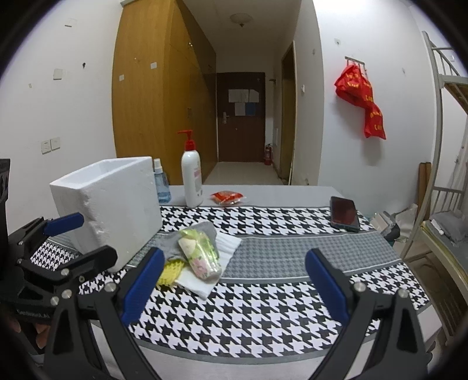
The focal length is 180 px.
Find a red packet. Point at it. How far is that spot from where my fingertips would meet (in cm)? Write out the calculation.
Where the fingertips would meet: pixel (235, 248), depth ~ 12.9 cm
Red packet: pixel (228, 197), depth ~ 46.0 cm
Forward = object depth - fingertip depth = 46.0 - 12.9 = 33.1 cm
Right of the fingertips ~ -1.6 cm
Down from the fingertips ~ -3.9 cm
Distance = sqrt(forward**2 + right**2 + down**2) = sqrt(33.1**2 + (-1.6)**2 + (-3.9)**2) = 33.4 cm
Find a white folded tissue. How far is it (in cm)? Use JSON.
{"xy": [226, 247], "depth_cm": 30.5}
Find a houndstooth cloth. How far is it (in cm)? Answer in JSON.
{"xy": [263, 307], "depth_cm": 20.3}
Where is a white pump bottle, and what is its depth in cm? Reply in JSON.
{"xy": [192, 178], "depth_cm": 43.0}
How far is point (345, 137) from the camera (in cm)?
114.4
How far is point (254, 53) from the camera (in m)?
2.894
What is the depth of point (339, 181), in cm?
130.1
